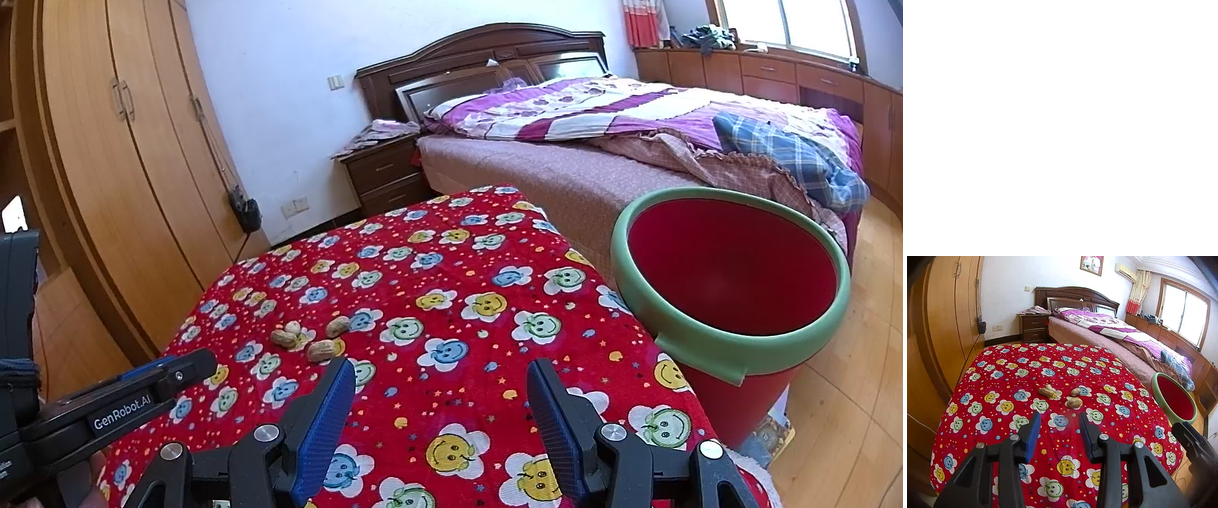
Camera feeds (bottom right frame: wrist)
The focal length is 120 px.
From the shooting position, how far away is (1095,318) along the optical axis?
169.3cm

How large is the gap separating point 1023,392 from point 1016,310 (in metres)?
1.941

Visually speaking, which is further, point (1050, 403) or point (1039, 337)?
point (1039, 337)

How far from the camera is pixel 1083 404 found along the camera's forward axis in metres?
0.250

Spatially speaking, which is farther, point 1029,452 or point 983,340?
point 983,340

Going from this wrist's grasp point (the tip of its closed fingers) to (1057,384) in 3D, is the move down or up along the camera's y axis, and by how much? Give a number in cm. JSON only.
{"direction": "up", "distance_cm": 3.5}

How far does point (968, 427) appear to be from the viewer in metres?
0.170

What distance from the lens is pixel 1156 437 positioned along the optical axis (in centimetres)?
18.1

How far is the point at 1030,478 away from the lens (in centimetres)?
12.8

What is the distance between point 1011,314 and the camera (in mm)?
1604

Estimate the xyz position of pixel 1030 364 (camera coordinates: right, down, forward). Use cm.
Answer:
(-9.2, -5.8, 35.1)

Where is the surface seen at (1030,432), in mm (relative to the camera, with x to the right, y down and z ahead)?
(-23, 36, 83)

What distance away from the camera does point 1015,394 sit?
0.835 ft

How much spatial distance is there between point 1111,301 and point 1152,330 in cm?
127.2

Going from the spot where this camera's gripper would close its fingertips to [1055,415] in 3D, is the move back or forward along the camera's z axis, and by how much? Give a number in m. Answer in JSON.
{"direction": "forward", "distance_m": 0.092}

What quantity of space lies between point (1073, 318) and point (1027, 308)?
0.863 meters

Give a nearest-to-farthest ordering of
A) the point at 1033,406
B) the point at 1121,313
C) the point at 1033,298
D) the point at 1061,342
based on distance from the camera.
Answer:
the point at 1033,406 < the point at 1061,342 < the point at 1033,298 < the point at 1121,313

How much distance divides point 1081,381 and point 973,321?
1.429m

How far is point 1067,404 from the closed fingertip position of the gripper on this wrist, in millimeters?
111

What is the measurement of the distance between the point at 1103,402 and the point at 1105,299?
2.855 metres

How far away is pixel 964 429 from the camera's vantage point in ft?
0.540

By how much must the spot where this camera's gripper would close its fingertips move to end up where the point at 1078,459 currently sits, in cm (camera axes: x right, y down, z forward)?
(2.7, 8.3, 2.8)

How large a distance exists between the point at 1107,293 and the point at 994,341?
104.34 inches

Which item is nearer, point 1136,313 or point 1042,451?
point 1042,451

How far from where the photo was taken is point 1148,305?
83.67 inches

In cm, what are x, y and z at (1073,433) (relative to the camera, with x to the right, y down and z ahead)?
(2.2, 8.5, 19.6)

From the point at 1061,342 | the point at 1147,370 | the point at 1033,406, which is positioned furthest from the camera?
the point at 1061,342
